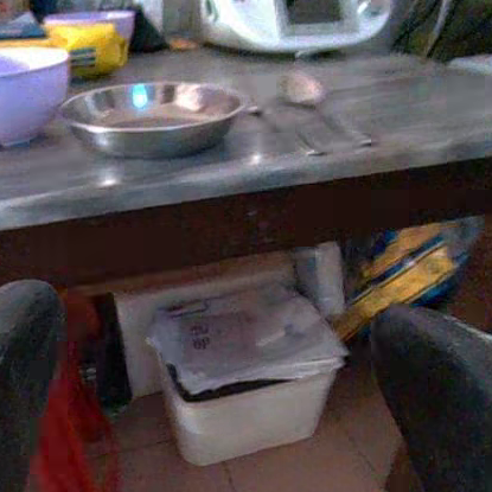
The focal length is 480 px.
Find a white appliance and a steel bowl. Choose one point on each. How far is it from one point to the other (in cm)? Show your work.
White appliance: pixel (269, 26), depth ≈ 69.5 cm
Steel bowl: pixel (140, 119), depth ≈ 44.3 cm
Difference in the image plane ≈ 27.6 cm
Depth difference = 69.5 - 44.3 = 25.2 cm
Straight-line distance = √(difference in the image plane² + depth difference²) = √(27.6² + 25.2²) = 37.4 cm
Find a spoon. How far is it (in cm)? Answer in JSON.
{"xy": [304, 89], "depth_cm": 49.9}
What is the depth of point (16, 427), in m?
0.075
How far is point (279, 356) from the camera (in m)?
0.847
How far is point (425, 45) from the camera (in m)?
0.928
